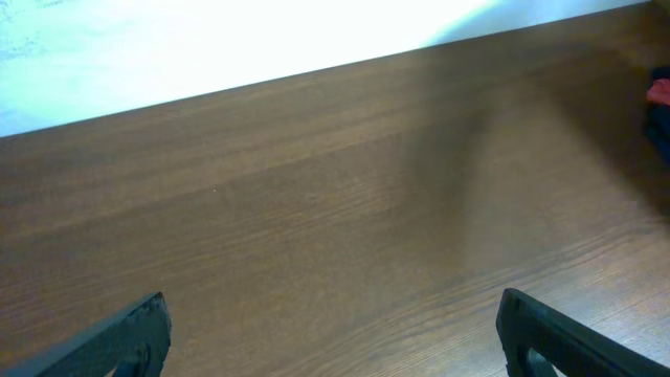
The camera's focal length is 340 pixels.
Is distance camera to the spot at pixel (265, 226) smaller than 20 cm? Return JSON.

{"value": false}

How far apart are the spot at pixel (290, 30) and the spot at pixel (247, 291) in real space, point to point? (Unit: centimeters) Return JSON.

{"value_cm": 34.9}

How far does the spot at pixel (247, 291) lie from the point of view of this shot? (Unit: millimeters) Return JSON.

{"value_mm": 406}

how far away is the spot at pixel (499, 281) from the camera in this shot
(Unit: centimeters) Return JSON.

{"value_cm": 45.0}

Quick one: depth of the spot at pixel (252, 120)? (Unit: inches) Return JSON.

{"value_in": 19.8}

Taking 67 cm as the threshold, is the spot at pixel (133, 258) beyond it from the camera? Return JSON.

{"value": false}

